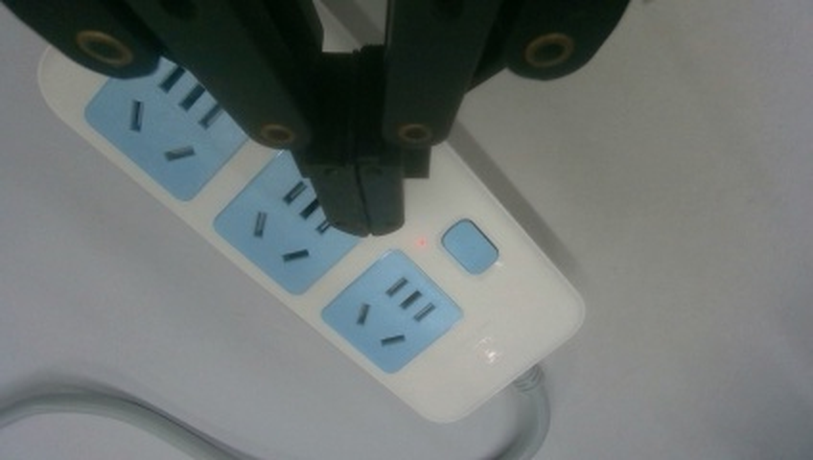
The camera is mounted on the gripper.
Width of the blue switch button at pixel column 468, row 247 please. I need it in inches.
0.5 inches

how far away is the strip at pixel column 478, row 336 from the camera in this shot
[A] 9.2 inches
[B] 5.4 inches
B

